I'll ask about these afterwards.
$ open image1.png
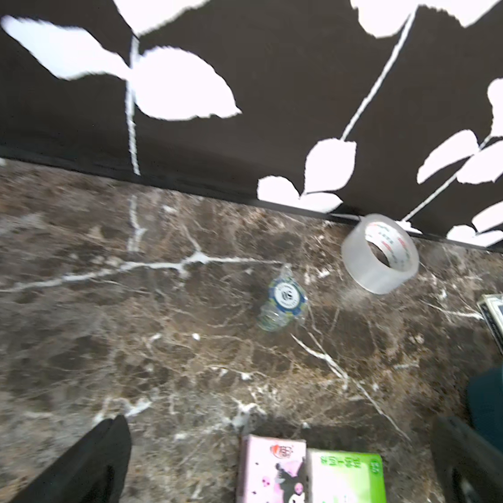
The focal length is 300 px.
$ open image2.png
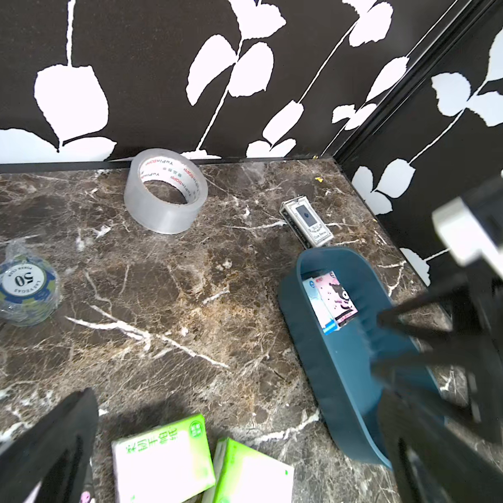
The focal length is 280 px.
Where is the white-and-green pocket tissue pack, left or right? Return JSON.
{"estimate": "left"}
